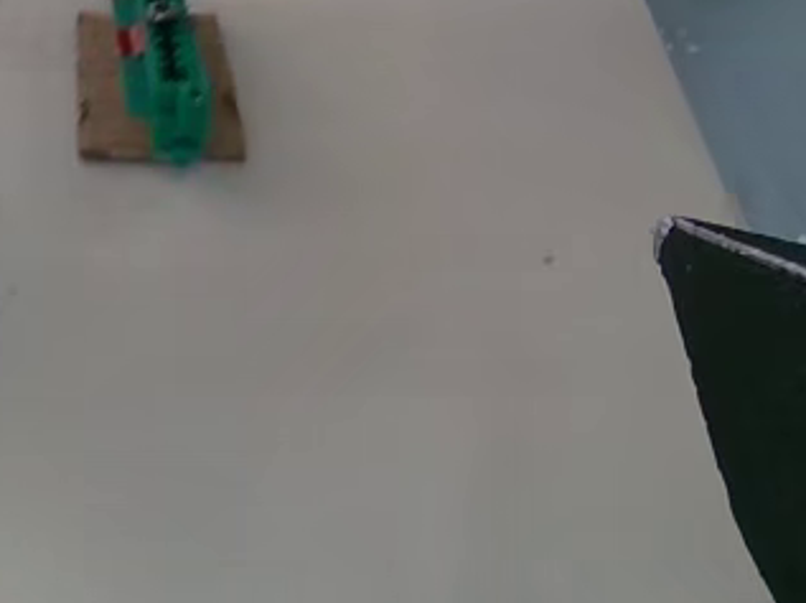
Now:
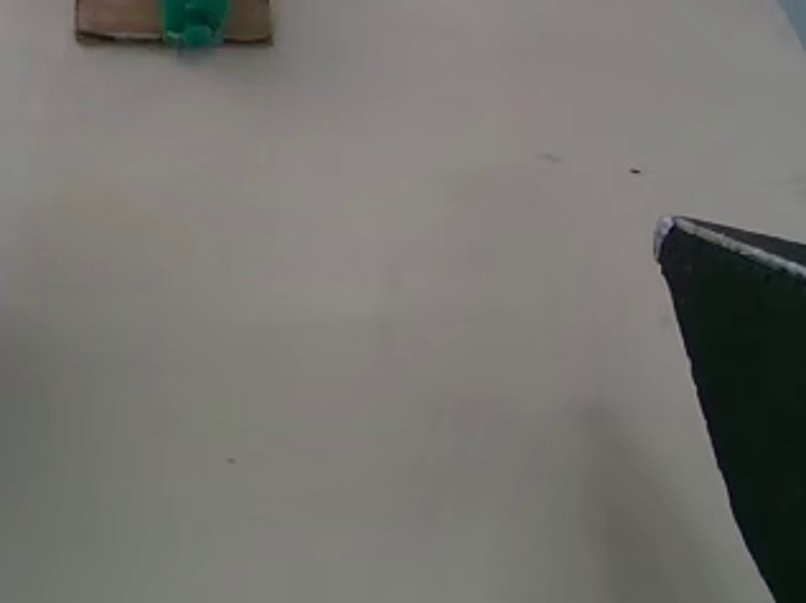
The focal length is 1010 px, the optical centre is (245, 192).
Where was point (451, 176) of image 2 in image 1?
[390, 277]
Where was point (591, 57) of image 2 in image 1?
[517, 168]
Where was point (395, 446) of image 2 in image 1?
[332, 507]
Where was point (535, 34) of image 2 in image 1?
[470, 147]
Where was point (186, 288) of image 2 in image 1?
[168, 375]
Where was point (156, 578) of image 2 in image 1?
out of view
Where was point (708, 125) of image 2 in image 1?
[612, 230]
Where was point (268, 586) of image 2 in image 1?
out of view
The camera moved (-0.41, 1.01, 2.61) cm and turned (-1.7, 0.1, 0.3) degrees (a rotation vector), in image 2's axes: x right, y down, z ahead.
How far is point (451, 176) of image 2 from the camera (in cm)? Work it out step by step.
Match in image 1: (390, 277)
Lens distortion: small
With the camera's turn undone = (390, 277) rotated by (1.7, -0.1, -0.3) degrees = (388, 246)
Parallax in y = 246 - 176 = 70 px
Pixels from centre = 246 - 192 = 54 px
Depth = (focal length × move down - pixels from centre × move ahead) / parallax = (1010 × 1.01 - 54 × 2.61) / 70 = (1020.1 - 140.94) / 70 = 879.16 / 70 = 12.6 cm
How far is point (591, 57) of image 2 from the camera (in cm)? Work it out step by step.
Match in image 1: (517, 168)
Lens distortion: small
With the camera's turn undone = (517, 168) rotated by (1.7, -0.1, -0.3) degrees = (515, 137)
Parallax in y = 137 - 57 = 80 px
Pixels from centre = 137 - 192 = -55 px
Depth = (focal length × move down - pixels from centre × move ahead) / parallax = (1010 × 1.01 - (-55) × 2.61) / 80 = (1020.1 - (-143.55)) / 80 = 1163.65 / 80 = 14.5 cm
